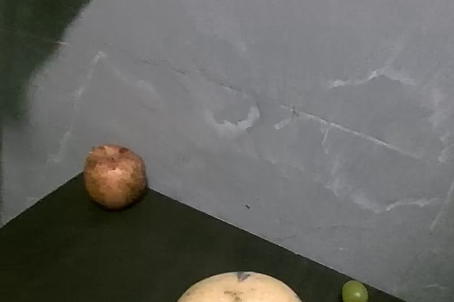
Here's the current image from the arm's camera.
Input: In this image, is the round tan fruit at (112, 170) narrower than 10 cm?
Output: Yep.
